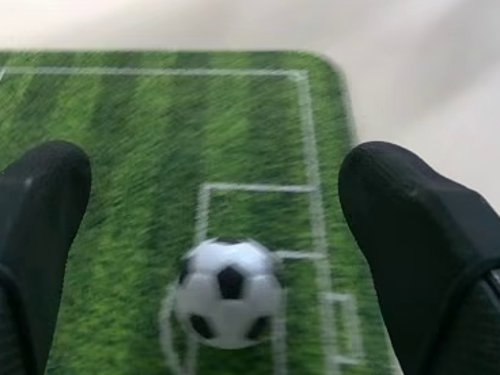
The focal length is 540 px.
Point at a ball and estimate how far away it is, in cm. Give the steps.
Position in the image: (227, 292)
Opposite edges: (228, 238), (228, 348)
Apparent span = 348 - 238 = 110 px
Physical span ≈ 2.3 cm
Depth = focal length * physical span / apparent span = 540 * 2.3 / 110 = 11.3 cm
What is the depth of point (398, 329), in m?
0.09
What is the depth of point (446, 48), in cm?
19.8
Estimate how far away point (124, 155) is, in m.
0.17
